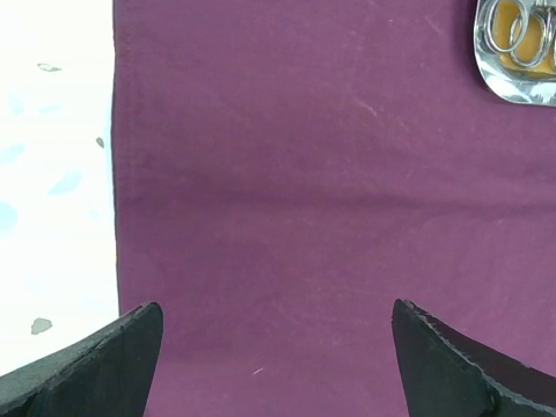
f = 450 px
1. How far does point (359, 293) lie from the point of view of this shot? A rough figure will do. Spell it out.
Twenty-six centimetres
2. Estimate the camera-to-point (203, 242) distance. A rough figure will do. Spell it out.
Twenty-four centimetres
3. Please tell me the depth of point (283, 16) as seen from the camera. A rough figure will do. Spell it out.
Twenty-two centimetres
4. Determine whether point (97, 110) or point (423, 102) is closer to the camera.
Point (97, 110)
